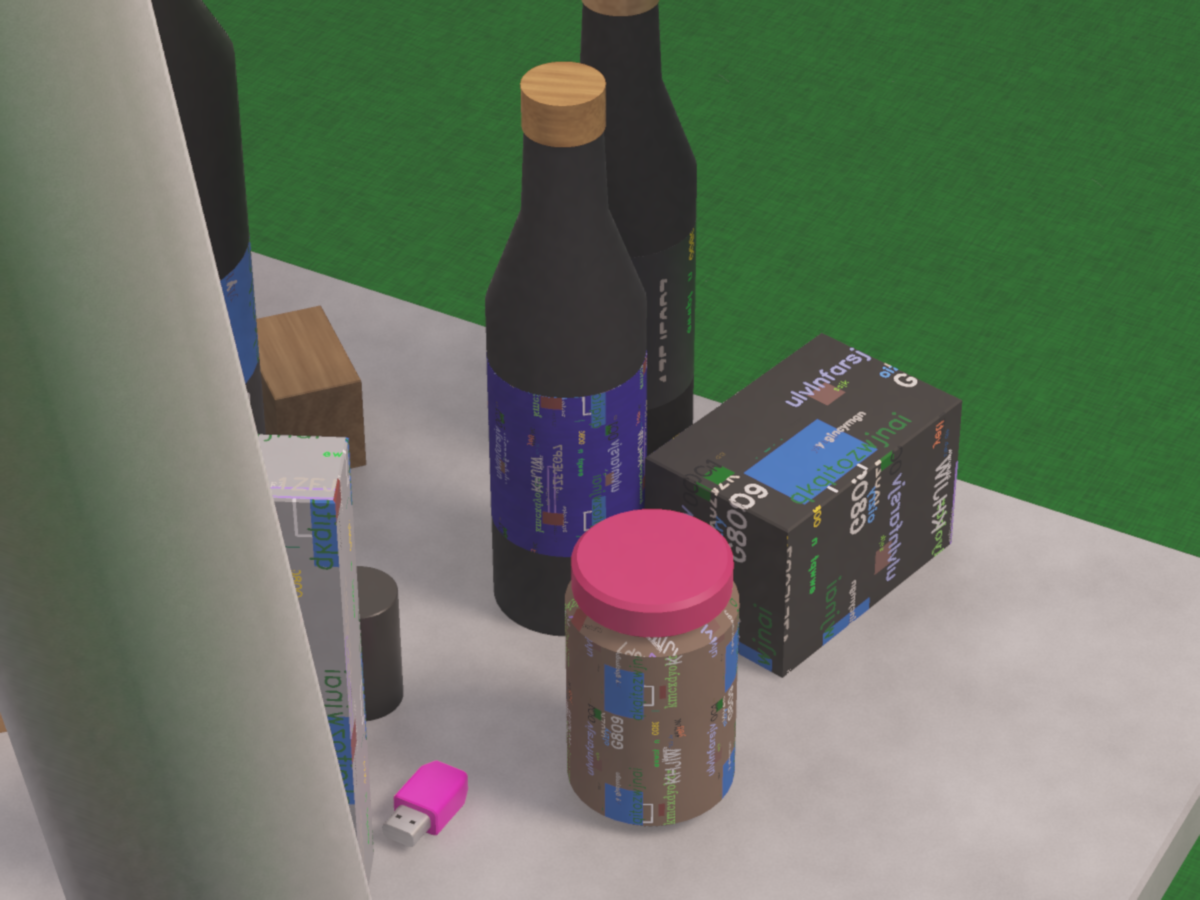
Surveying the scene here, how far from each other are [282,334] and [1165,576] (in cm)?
37.3

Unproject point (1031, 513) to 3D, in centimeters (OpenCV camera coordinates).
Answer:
(17.5, 2.6, 137.2)

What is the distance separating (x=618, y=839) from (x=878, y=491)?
6.82 inches

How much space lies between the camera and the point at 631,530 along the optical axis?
1194 mm

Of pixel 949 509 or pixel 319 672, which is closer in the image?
pixel 319 672

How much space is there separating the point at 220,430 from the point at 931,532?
0.65 m

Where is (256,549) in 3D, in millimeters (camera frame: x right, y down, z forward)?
(-77, 22, 759)

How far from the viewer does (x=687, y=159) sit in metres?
1.31

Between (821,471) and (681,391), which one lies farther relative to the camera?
(681,391)

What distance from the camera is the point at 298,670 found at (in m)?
0.80

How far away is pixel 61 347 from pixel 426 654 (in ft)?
2.07

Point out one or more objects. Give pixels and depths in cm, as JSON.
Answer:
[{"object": "jar", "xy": [651, 667], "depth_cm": 117.3}, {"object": "bottle", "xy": [561, 354], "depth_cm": 123.0}]

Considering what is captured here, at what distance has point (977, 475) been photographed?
99.61 inches

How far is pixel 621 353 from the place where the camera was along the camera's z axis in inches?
48.81

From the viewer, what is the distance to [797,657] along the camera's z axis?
50.91 inches

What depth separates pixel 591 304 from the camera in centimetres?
122.5

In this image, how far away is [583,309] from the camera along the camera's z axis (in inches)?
48.22

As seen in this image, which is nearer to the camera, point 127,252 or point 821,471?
point 127,252
